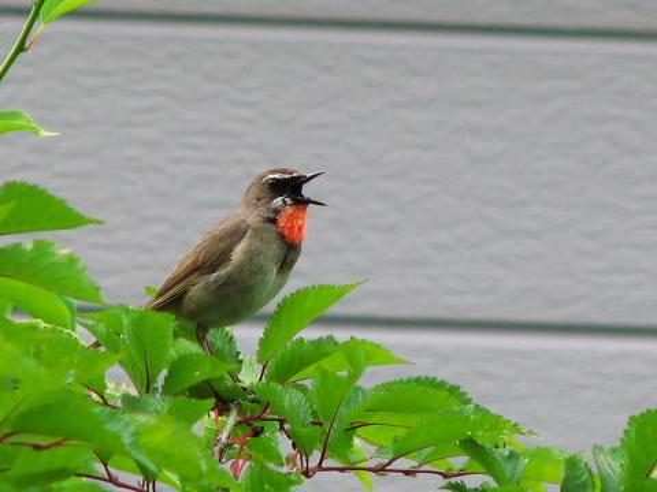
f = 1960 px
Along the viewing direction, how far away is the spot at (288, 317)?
1.157 m.
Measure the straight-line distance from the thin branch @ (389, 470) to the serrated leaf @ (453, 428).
0.059 m.
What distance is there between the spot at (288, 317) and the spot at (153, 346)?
0.096 m.
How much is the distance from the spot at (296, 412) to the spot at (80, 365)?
0.164 m.
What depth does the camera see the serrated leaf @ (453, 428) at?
1.083 m.
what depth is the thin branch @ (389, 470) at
1.121 m.
